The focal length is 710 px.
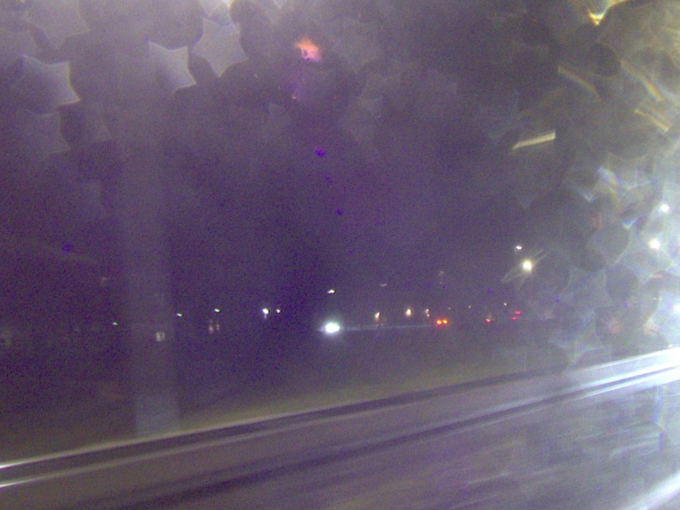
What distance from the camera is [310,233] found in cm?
7634

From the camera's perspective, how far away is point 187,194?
260 ft

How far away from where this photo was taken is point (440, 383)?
1097cm

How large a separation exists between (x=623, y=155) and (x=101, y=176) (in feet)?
203

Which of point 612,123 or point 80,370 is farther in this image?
point 80,370

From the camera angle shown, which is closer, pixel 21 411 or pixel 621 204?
pixel 21 411

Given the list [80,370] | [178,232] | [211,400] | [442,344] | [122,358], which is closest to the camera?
[211,400]

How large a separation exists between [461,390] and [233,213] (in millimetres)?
57137

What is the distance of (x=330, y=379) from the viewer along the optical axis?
1874cm

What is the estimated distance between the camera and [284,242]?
7584 cm

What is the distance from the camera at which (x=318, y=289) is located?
77.3 m

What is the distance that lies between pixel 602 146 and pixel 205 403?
22378mm

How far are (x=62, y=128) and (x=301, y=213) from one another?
1031 inches

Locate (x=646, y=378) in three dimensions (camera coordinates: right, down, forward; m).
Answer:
(2.65, 1.03, 6.02)

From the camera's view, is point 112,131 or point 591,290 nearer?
point 591,290

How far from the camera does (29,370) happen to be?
1958 inches

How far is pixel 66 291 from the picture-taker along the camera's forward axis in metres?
51.3

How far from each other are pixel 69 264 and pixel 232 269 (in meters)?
19.1

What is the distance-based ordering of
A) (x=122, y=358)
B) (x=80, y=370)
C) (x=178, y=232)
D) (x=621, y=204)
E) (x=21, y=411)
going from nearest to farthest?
(x=21, y=411) < (x=621, y=204) < (x=80, y=370) < (x=122, y=358) < (x=178, y=232)

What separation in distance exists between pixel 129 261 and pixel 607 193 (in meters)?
38.5

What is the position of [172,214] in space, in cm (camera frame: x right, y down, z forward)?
(-1819, -420, 7761)

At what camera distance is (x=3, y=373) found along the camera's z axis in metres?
47.1

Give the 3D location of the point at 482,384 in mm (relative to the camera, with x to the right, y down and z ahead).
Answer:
(2198, 1917, 10749)
